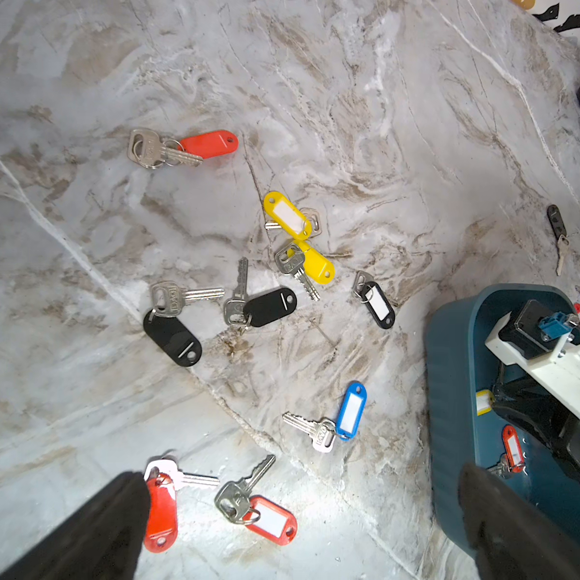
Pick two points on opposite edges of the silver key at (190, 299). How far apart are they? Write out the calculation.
True size ~ 4.4 cm
Endpoints: (152, 299), (214, 299)
Apparent size = 214 - 152 = 62 px
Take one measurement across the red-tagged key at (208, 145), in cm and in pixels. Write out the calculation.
True size ~ 4.3 cm
Endpoints: (185, 151), (237, 138)
Apparent size = sqrt((237 - 185)**2 + (151 - 138)**2) = 54 px
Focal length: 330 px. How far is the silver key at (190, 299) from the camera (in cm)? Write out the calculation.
Depth = focal length * true size / apparent size = 330 * 4.4 / 62 = 23.4 cm
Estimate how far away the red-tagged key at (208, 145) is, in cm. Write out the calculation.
Depth = focal length * true size / apparent size = 330 * 4.3 / 54 = 26.3 cm
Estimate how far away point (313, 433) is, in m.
0.277
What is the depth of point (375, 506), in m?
0.295
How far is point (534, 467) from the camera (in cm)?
35.9
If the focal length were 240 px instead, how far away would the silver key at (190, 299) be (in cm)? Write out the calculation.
Depth = focal length * true size / apparent size = 240 * 4.4 / 62 = 17.0 cm
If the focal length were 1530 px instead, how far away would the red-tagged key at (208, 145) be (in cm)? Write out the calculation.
Depth = focal length * true size / apparent size = 1530 * 4.3 / 54 = 121.8 cm
